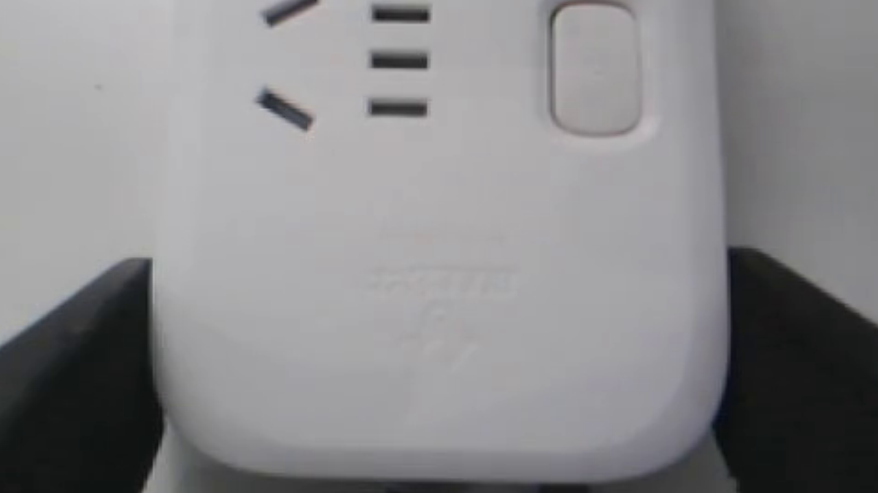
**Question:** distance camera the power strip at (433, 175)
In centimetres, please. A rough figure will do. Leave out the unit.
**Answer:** 11

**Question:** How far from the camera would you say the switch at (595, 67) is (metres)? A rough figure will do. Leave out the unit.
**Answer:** 0.11

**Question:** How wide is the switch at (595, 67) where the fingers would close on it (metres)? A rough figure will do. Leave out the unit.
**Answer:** 0.01

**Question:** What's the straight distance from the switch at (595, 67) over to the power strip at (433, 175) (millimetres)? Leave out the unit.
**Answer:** 24

